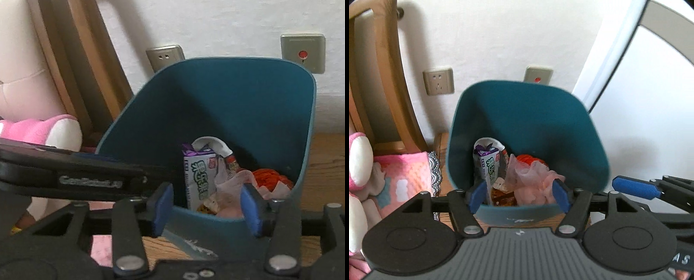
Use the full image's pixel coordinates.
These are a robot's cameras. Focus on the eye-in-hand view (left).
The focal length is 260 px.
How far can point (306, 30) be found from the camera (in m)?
0.377

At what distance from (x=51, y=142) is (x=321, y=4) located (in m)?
0.544

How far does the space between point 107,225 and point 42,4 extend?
0.483 m

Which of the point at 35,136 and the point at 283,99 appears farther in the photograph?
the point at 35,136

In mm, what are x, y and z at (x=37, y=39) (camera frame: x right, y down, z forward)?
(-278, -195, 446)

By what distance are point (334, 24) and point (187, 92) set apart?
28.0 cm

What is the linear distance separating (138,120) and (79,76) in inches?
11.31

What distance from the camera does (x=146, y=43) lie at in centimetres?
52.9

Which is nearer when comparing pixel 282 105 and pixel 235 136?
pixel 282 105

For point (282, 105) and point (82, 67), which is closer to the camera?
point (282, 105)

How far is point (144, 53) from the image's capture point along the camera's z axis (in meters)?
0.547

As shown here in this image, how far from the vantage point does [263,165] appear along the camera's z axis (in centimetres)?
41.0

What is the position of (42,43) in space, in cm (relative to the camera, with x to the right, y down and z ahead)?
(-26.7, -18.7, 45.0)

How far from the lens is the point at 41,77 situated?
1.616 ft

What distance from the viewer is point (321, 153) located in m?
0.458

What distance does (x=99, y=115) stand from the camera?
60.7 cm

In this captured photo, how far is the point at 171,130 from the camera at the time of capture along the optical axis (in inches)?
15.17

